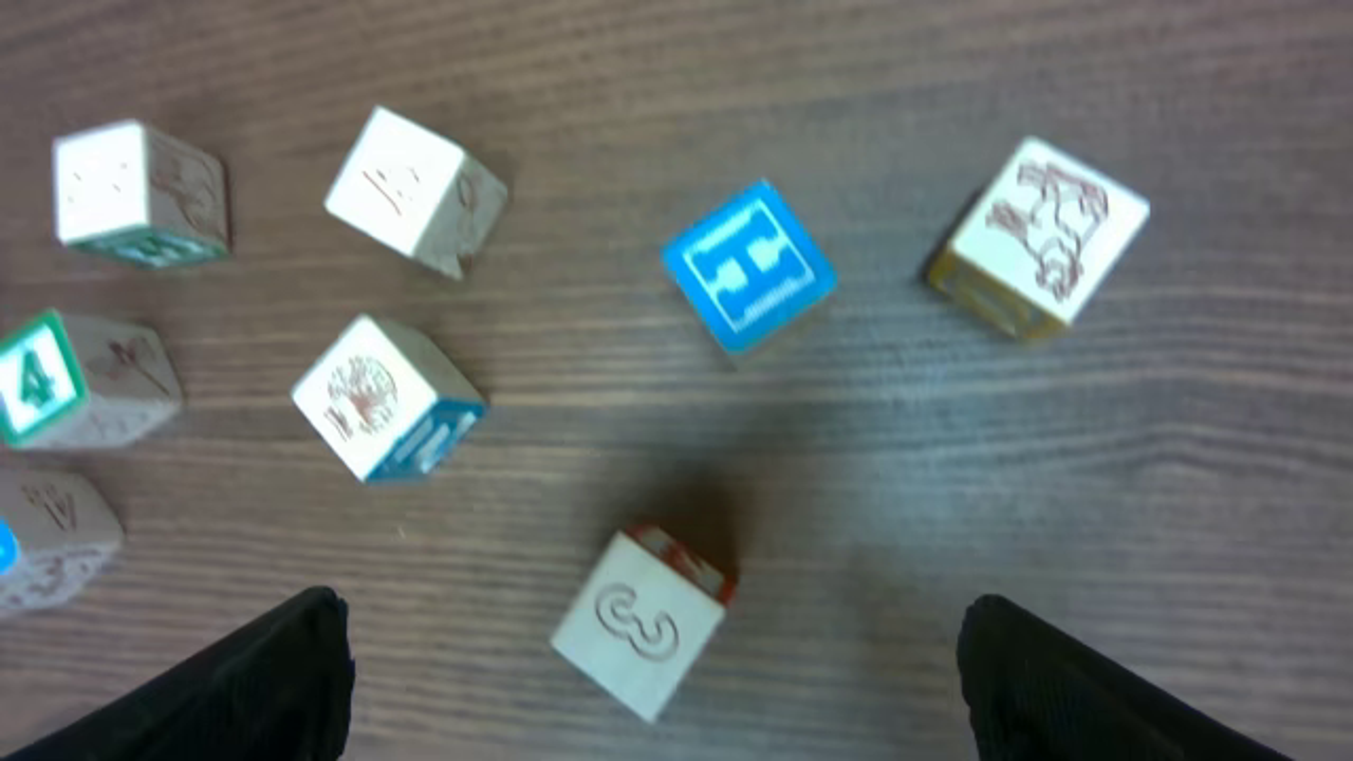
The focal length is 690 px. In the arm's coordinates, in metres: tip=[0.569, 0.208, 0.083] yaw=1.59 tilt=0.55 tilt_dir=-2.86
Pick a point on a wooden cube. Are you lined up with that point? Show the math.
Wooden cube: pixel (645, 614)
Where the gripper would land: (725, 543)
Offset right in the image: about -0.015 m
Offset up in the image: about -0.012 m
Image right, in the arm's axes = (cos(yaw), sin(yaw)) = (cos(1.59), sin(1.59)) = (-0.019, 1.000)
Image up, in the arm's axes = (-sin(yaw), cos(yaw)) = (-1.000, -0.019)
Move = offset right * image right + offset up * image up = -0.015 * (-0.019, 1.000) + (-0.012) * (-1.000, -0.019) = (0.012, -0.015) m
Goal = tip + move = (0.569, 0.208) + (0.012, -0.015) = (0.581, 0.193) m
Length of the move = sqrt(0.012^2 + (-0.015)^2) = 0.019 m
Lined up (within 0.02 m)? 0.019 < 0.02, so yes
